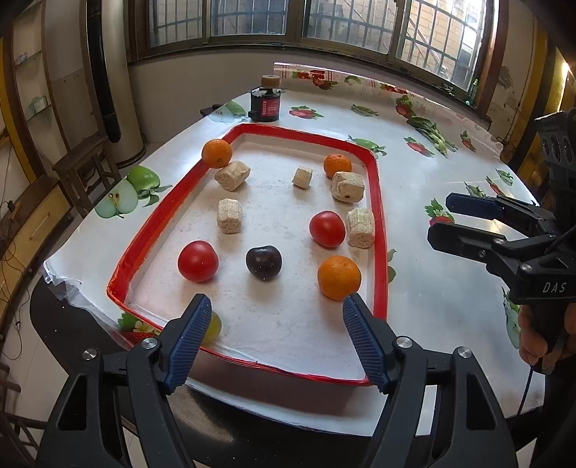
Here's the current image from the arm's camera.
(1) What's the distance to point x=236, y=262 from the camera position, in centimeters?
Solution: Around 19.2 cm
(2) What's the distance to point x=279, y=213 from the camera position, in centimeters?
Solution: Around 23.7 cm
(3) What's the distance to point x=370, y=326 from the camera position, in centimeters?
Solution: Around 8.5 cm
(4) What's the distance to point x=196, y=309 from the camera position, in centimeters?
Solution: Around 9.3 cm
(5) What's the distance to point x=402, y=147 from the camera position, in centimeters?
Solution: Around 40.5 cm
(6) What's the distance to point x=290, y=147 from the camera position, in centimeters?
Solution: Around 32.9 cm
